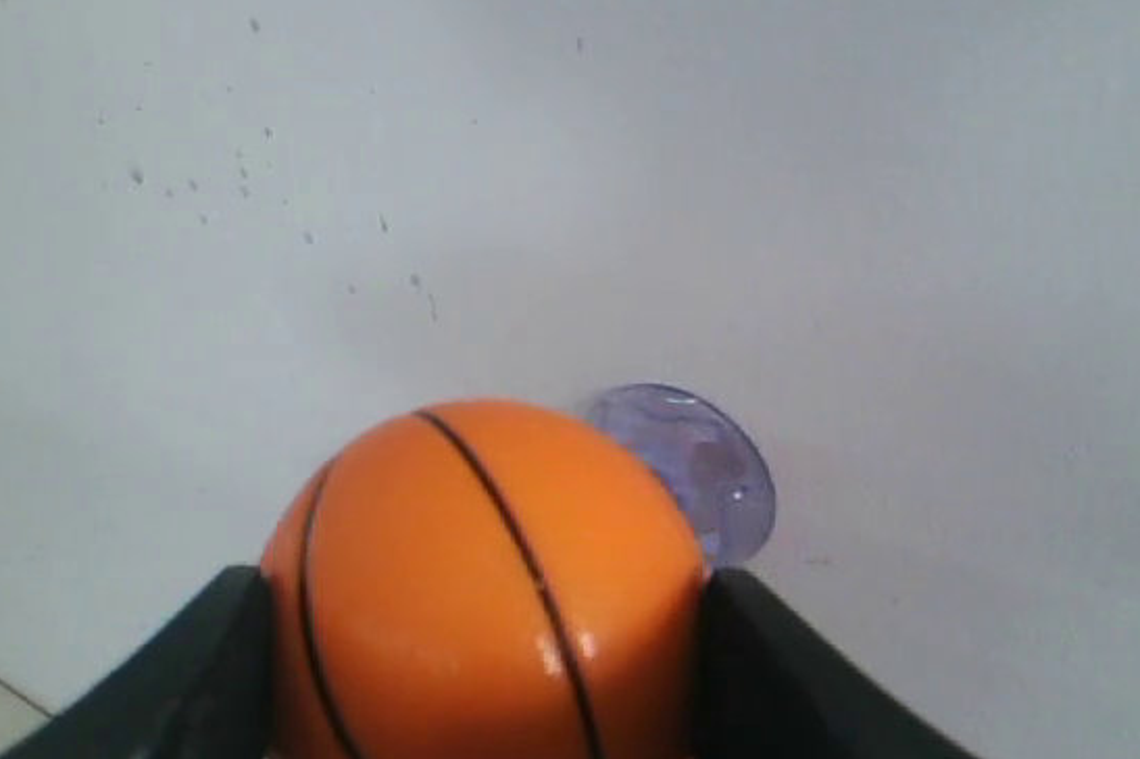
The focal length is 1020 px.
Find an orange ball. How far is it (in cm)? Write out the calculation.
Location: (486, 572)
Endpoints: (276, 651), (695, 651)
Apparent size = 695 − 276 = 419 px
Actual size ≈ 4.5 cm
Distance = focal length × actual size / apparent size = 1020 × 4.5 / 419 = 11.0 cm
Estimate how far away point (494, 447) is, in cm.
11.5
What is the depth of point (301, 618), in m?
0.11
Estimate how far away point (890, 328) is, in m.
0.15
